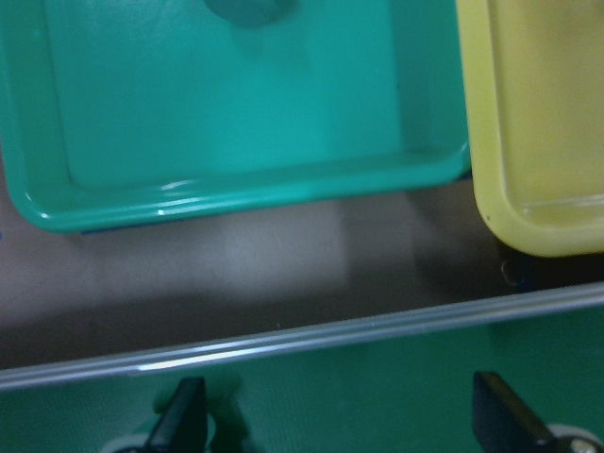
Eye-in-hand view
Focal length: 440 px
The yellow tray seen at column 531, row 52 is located 7.9 inches from the end effector's fingertips.
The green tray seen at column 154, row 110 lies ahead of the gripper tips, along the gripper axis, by 4.0 inches.
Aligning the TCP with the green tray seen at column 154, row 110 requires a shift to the left.
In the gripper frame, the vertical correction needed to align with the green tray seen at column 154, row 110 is 4.4 inches up.
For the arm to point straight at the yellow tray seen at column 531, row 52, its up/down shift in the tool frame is 5.6 inches up.
